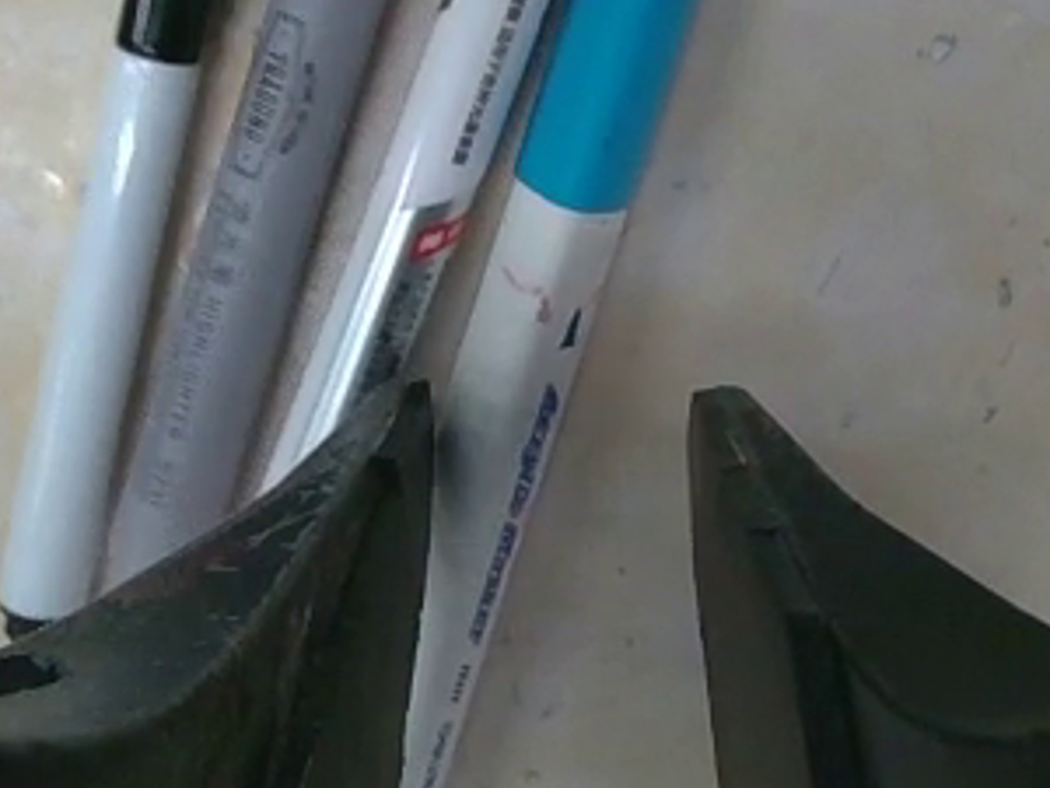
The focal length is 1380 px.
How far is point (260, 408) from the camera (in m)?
0.153
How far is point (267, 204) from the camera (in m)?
0.144
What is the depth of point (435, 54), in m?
0.139
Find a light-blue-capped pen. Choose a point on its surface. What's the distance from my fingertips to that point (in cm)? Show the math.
Where the fingertips would meet: pixel (563, 404), depth ≈ 14.9 cm
Light-blue-capped pen: pixel (607, 50), depth ≈ 13.8 cm
Forward = object depth − fingertip depth = 13.8 − 14.9 = -1.1 cm
Right of the fingertips ≈ 0.5 cm
Down from the fingertips ≈ -3.7 cm
Total distance = √(forward² + right² + down²) = √((-1.1)² + 0.5² + (-3.7)²) = 3.9 cm
